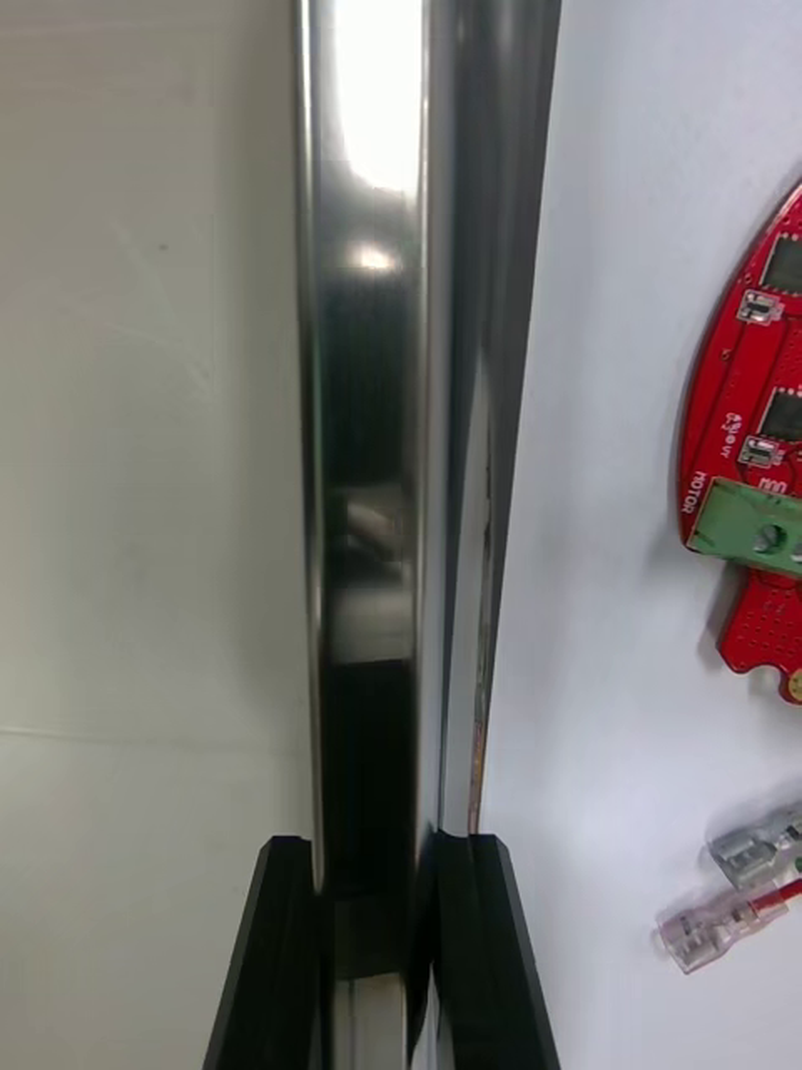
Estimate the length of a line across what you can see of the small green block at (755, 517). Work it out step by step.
Real span ~ 1.2 cm
Edge pixels: (743, 564), (762, 492)
Apparent span = sqrt((762 - 743)**2 + (564 - 492)**2) = 74 px
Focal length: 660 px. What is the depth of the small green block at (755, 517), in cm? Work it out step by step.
Depth = focal length * real span / apparent span = 660 * 1.2 / 74 = 10.7 cm
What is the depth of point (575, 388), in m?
0.106
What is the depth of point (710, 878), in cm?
13.3
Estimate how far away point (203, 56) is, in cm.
9.3
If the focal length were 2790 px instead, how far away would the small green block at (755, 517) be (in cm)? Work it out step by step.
Depth = focal length * real span / apparent span = 2790 * 1.2 / 74 = 45.2 cm
